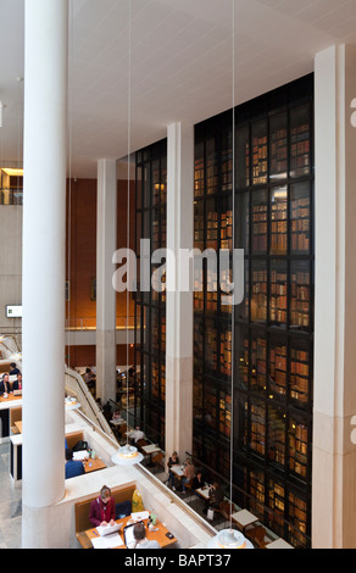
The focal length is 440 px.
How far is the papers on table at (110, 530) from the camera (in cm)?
528.1
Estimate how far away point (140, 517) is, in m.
5.59
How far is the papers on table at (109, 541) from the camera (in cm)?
514.8
